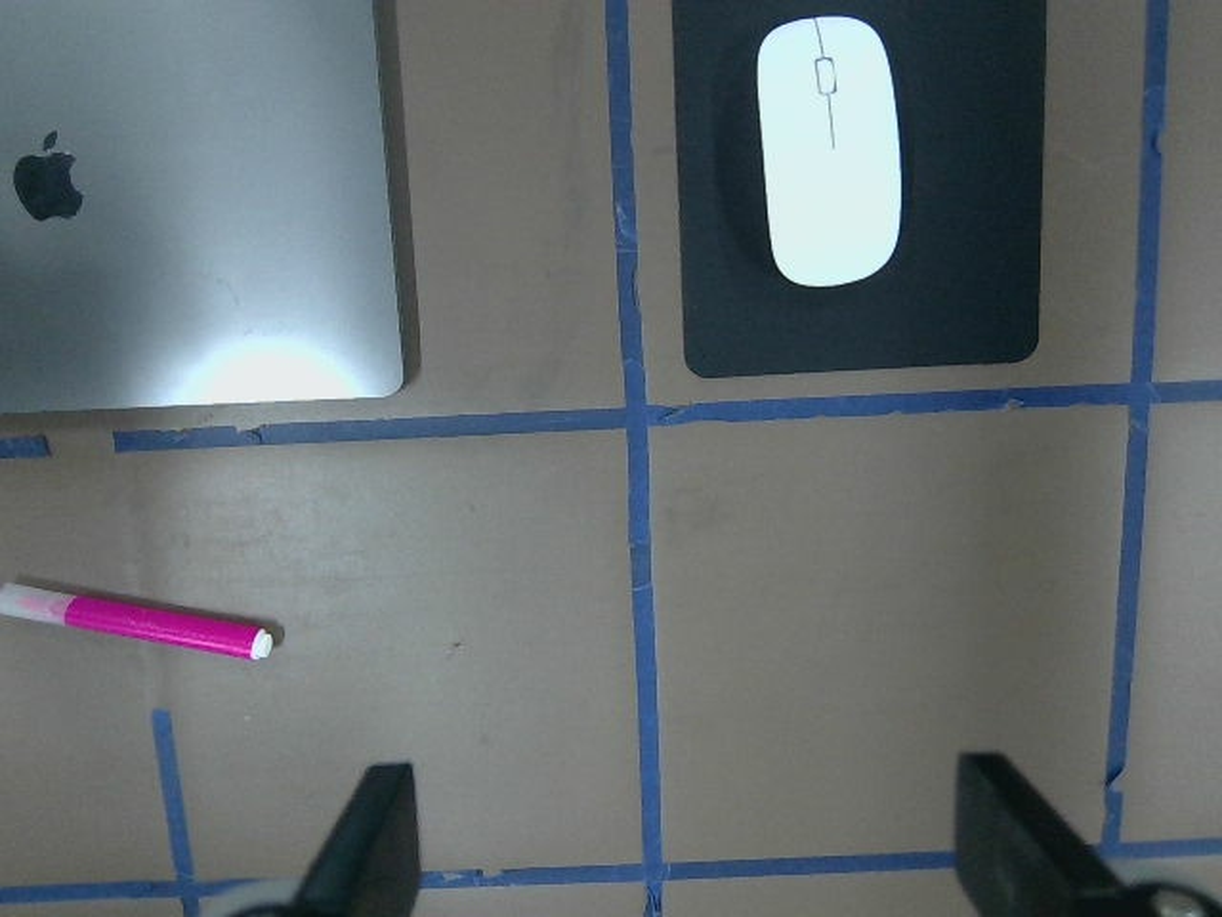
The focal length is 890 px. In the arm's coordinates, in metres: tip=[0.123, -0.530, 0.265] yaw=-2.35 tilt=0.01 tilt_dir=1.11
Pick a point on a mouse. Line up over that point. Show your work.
Mouse: pixel (829, 125)
Spot straight below the gripper: (645, 514)
Gap right in the image ≈ 0.080 m
Gap up in the image ≈ 0.171 m
Image right, in the arm's axes = (cos(yaw), sin(yaw)) = (cos(-2.35), sin(-2.35)) = (-0.703, -0.711)
Image up, in the arm's axes = (-sin(yaw), cos(yaw)) = (0.711, -0.703)
Move = gap right × image right + gap up × image up = 0.080 × (-0.703, -0.711) + 0.171 × (0.711, -0.703) = (0.065, -0.177) m
Goal = tip + move = (0.123, -0.530) + (0.065, -0.177) = (0.188, -0.707) m
Distance to move = √(0.065² + (-0.177)²) = 0.189 m
Lined up to begin with (within 0.02 m)? 0.189 ≥ 0.02, so no
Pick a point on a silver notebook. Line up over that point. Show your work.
Silver notebook: pixel (197, 234)
Spot straight below the gripper: (645, 514)
Gap right in the image ≈ -0.199 m
Gap up in the image ≈ 0.135 m
Image right, in the arm's axes = (cos(yaw), sin(yaw)) = (cos(-2.35), sin(-2.35)) = (-0.703, -0.711)
Image up, in the arm's axes = (-sin(yaw), cos(yaw)) = (0.711, -0.703)
Move = gap right × image right + gap up × image up = -0.199 × (-0.703, -0.711) + 0.135 × (0.711, -0.703) = (0.236, 0.047) m
Goal = tip + move = (0.123, -0.530) + (0.236, 0.047) = (0.359, -0.483) m
Distance to move = √(0.236² + 0.047²) = 0.241 m
Lined up to begin with (within 0.02 m)? 0.241 ≥ 0.02, so no
